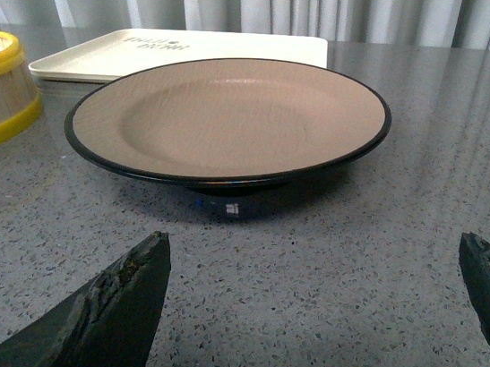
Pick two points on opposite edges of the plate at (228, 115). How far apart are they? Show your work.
Actual size ≈ 20.1 cm
Opposite edges: (64, 126), (390, 126)
Apparent size = 390 - 64 = 326 px
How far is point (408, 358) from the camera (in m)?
0.148
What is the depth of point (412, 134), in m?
0.340
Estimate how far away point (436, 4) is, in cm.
64.1
